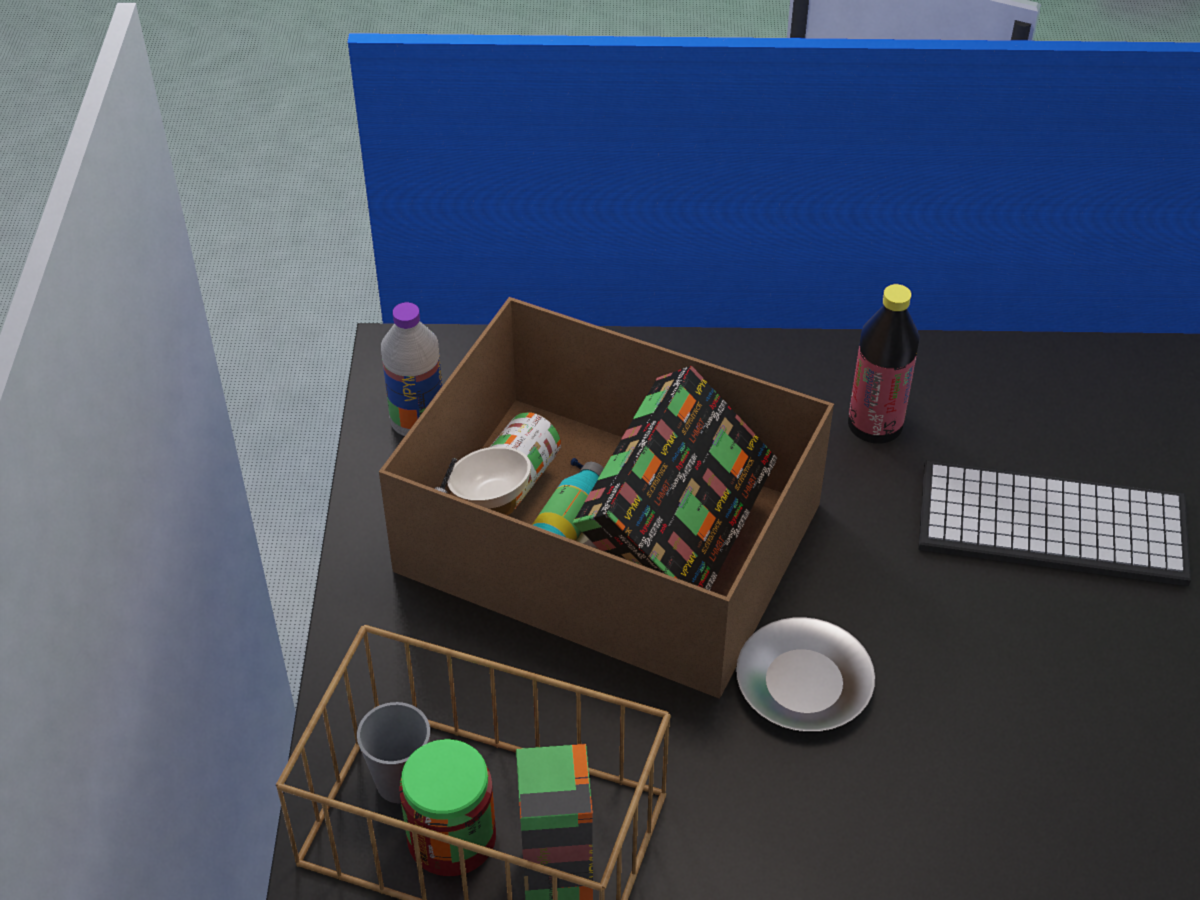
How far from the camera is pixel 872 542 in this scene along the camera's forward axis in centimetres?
201.5

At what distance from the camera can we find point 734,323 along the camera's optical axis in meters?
2.56

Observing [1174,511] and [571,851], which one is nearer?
[571,851]

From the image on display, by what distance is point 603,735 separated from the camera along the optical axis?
1840mm

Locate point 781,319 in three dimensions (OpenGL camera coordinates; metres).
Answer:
(0.264, 0.190, -2.556)

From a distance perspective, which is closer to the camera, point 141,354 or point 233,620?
point 141,354

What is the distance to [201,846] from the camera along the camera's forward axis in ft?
7.49

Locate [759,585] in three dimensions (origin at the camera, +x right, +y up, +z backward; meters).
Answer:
(0.169, -0.144, -1.870)

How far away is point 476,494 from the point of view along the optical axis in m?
1.93

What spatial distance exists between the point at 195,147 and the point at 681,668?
251.6cm

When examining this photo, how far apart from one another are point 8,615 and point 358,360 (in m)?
0.75

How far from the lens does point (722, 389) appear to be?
1984 millimetres

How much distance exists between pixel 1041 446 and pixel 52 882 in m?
1.21

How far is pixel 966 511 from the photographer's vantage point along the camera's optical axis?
202.4 centimetres

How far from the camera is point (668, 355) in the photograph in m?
1.99

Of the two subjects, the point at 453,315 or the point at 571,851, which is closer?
the point at 571,851

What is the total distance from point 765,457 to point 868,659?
254mm

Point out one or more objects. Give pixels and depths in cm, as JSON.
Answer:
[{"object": "bottle", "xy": [409, 367], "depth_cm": 203.5}]
